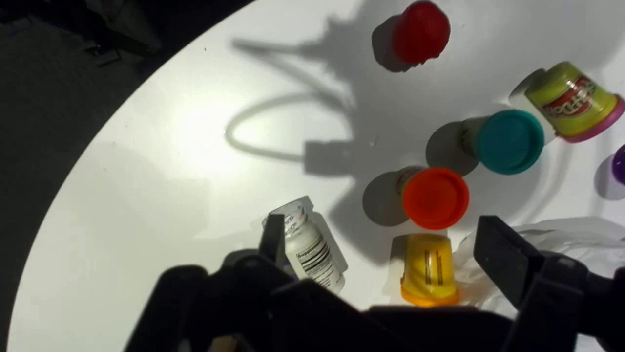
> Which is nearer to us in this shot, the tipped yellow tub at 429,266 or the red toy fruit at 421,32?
the red toy fruit
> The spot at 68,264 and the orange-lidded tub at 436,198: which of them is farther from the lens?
the spot at 68,264
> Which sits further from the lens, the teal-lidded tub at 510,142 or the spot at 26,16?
the spot at 26,16
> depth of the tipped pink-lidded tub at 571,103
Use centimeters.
29cm
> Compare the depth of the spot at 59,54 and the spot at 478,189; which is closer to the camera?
the spot at 478,189
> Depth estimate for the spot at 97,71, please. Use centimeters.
102cm
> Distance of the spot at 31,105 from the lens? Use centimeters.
104cm
